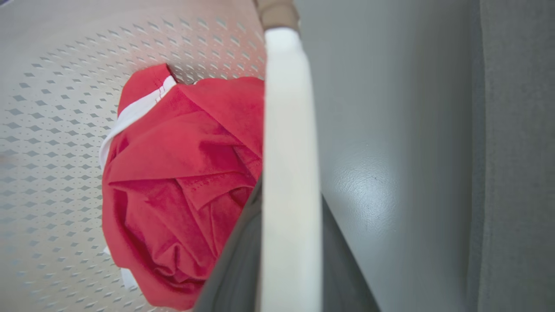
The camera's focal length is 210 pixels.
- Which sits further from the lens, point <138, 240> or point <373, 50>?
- point <373, 50>
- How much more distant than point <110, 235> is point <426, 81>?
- 0.124 m
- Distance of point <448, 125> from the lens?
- 0.267 m
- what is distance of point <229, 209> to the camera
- 0.150 m
